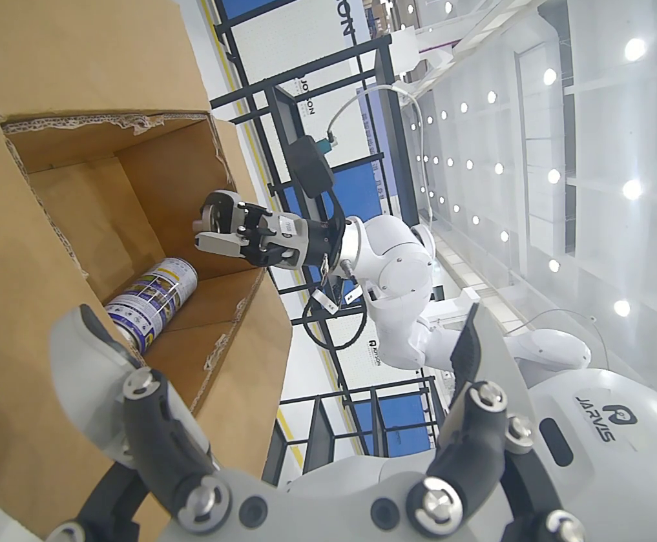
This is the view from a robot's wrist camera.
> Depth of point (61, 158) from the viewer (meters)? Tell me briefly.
0.31 m, roughly.
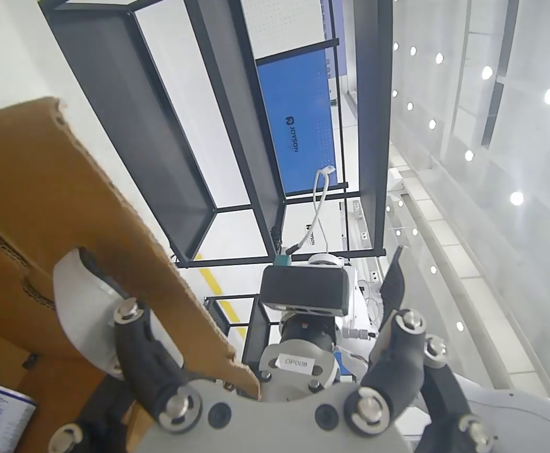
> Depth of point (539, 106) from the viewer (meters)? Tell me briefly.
3.09 m, roughly.
